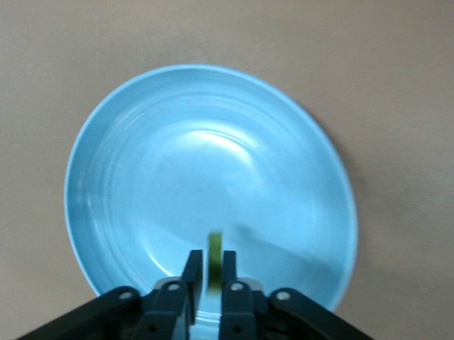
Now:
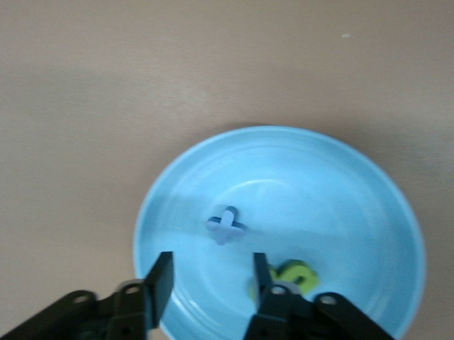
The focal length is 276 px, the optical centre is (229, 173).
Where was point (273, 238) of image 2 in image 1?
[210, 199]
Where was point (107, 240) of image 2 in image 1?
[55, 163]
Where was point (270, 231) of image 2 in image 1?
[208, 192]
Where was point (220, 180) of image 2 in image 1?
[167, 123]
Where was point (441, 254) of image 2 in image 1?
[389, 265]
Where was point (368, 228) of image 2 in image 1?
[311, 213]
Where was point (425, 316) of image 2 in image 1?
hidden
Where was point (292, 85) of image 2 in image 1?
[267, 33]
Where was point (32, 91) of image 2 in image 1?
out of view
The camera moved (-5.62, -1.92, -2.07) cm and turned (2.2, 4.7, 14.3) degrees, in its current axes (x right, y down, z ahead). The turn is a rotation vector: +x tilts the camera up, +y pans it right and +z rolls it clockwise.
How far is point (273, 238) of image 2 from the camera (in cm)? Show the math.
Same point in image 1: (210, 199)
Lens distortion: small
With the camera's turn undone = (210, 199) rotated by (-2.2, -4.7, -14.3) degrees = (196, 217)
Parallax in x = 196 - 273 = -77 px
Pixels from centre = 196 - 229 = -33 px
Depth = (focal length × move right - pixels from centre × move ahead) / parallax = (276 × (-5.62) - (-33) × (-2.07)) / (-77) = (-1551.12 - 68.31) / (-77) = -1619.43 / (-77) = 21.0 cm
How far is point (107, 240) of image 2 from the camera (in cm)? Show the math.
Same point in image 1: (55, 163)
Lens distortion: small
With the camera's turn undone = (55, 163) rotated by (-2.2, -4.7, -14.3) degrees = (26, 222)
Parallax in x = 26 - 107 = -81 px
Pixels from centre = 26 - 229 = -203 px
Depth = (focal length × move right - pixels from centre × move ahead) / parallax = (276 × (-5.62) - (-203) × (-2.07)) / (-81) = (-1551.12 - 420.21) / (-81) = -1971.33 / (-81) = 24.3 cm
